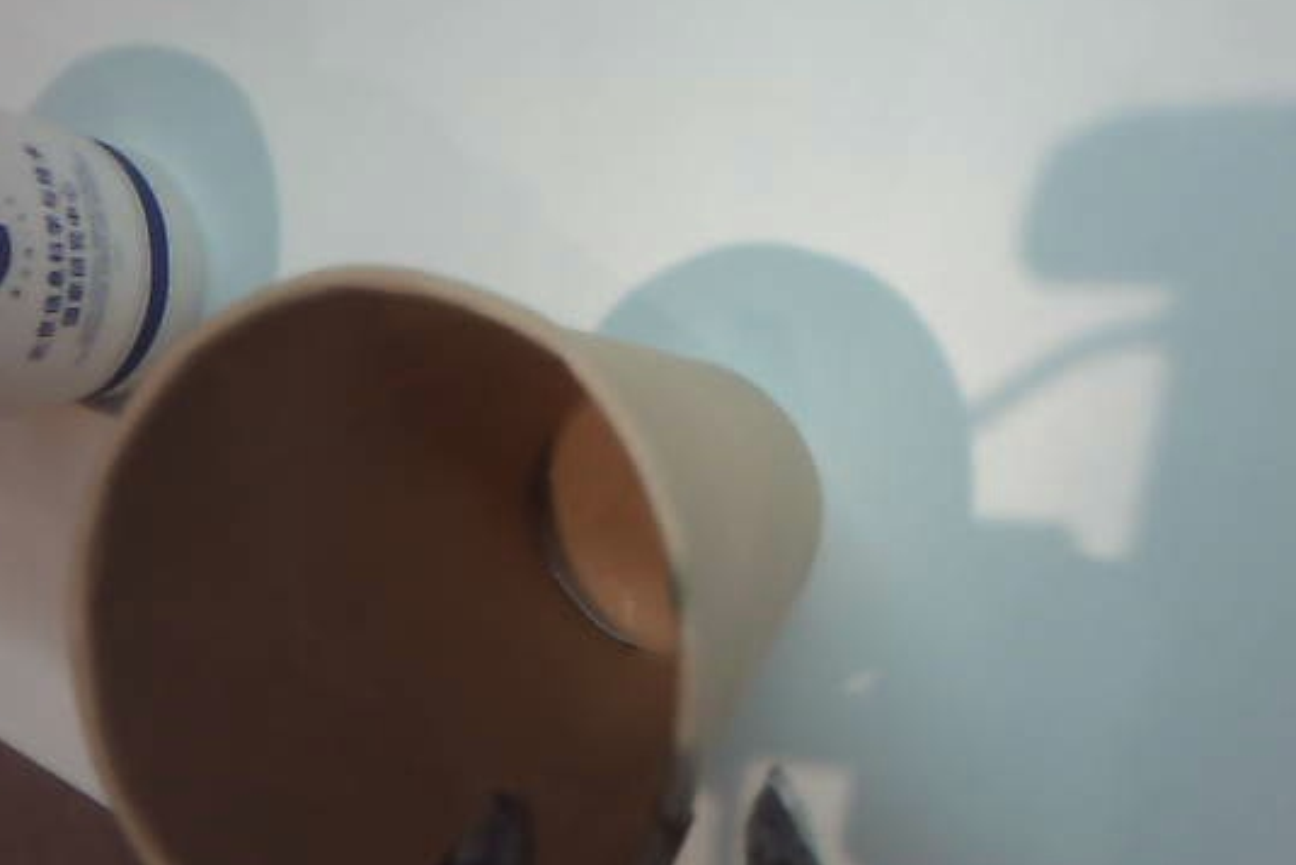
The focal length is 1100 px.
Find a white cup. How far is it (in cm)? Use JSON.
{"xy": [81, 241], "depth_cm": 19.3}
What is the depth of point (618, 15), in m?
0.208
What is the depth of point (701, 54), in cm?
20.4
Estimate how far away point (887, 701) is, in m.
0.195
